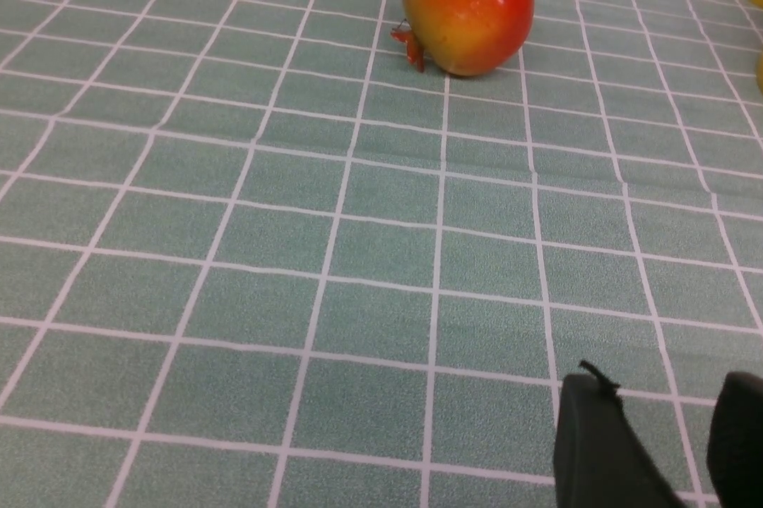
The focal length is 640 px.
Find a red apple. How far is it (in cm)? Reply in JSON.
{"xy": [471, 32], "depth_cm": 36.2}
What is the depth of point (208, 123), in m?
0.335
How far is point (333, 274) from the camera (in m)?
0.275
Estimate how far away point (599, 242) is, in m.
0.313
